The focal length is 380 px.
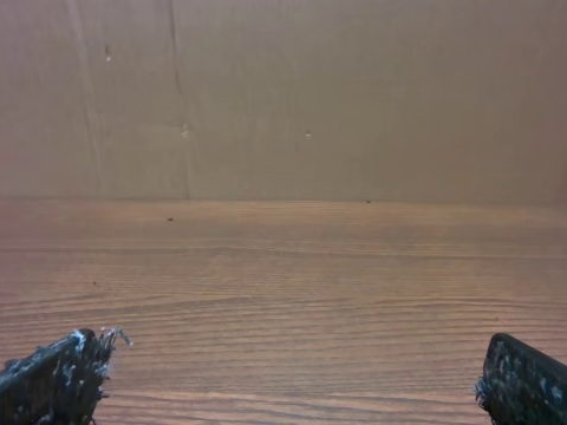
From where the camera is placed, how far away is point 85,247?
50.8cm

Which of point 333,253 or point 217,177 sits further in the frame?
point 217,177

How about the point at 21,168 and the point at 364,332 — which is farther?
the point at 21,168

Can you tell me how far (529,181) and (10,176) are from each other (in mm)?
854

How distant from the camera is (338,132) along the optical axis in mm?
591

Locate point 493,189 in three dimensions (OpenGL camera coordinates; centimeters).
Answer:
(34.8, 3.8, -61.7)

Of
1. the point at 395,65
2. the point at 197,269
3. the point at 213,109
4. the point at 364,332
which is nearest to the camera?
the point at 364,332

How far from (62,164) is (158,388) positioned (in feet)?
1.54

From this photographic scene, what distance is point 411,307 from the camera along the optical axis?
0.39 metres

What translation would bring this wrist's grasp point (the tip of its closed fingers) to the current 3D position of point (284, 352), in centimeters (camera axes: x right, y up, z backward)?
(-0.3, -8.9, -24.5)

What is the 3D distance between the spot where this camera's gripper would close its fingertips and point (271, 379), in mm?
242

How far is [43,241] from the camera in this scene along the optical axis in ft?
1.71

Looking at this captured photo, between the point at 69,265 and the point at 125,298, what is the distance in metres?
0.11

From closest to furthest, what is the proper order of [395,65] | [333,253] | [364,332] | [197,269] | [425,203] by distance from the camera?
[364,332]
[197,269]
[333,253]
[395,65]
[425,203]

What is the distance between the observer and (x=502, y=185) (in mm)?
614

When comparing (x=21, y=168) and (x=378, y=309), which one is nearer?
(x=378, y=309)

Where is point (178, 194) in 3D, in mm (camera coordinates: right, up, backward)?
(-172, 30, -644)

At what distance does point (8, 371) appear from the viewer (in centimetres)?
7.0

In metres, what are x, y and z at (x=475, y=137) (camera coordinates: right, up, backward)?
(0.301, 0.117, -0.584)

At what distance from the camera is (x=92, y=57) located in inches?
22.18

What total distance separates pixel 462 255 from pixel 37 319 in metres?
0.48

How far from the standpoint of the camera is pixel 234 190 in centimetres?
63.8

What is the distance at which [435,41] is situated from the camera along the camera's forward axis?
1.740 feet

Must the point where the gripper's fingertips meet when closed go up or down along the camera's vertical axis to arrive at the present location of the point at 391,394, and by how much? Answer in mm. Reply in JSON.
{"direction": "down", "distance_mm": 109}

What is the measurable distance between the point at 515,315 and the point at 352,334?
0.17m

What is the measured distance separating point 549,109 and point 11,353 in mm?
735

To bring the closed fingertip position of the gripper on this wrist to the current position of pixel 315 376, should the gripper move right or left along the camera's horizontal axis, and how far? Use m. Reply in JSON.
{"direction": "right", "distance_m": 0.023}
